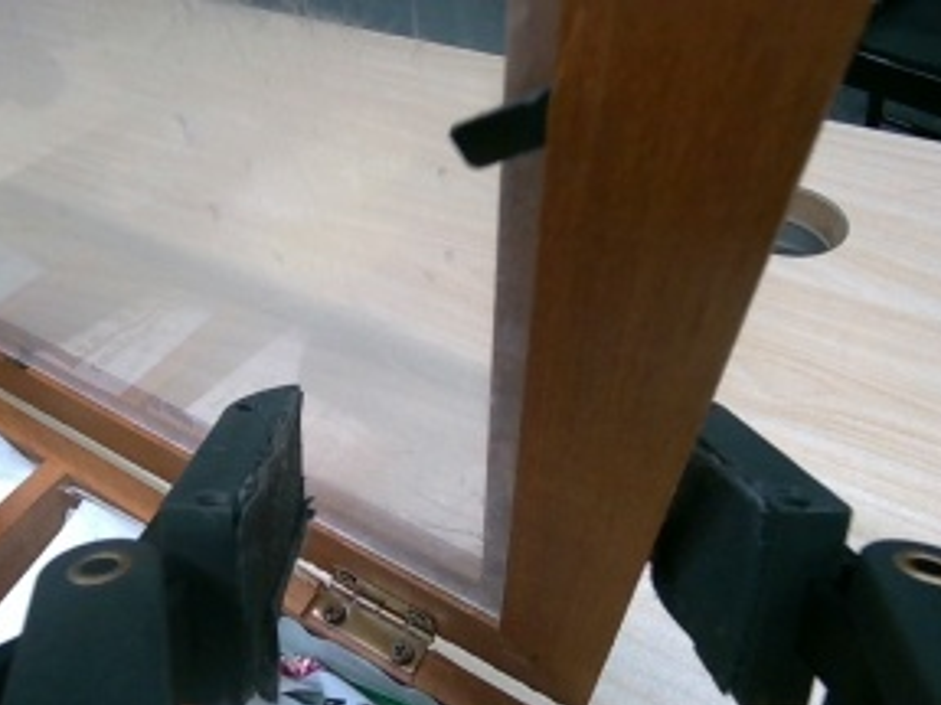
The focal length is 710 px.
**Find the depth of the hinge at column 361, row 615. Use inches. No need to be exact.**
Around 6 inches

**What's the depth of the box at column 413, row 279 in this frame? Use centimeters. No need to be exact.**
Around 7 centimeters

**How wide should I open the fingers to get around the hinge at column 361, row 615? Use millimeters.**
Around 13 millimeters

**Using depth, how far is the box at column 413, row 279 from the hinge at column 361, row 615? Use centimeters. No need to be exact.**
Around 9 centimeters

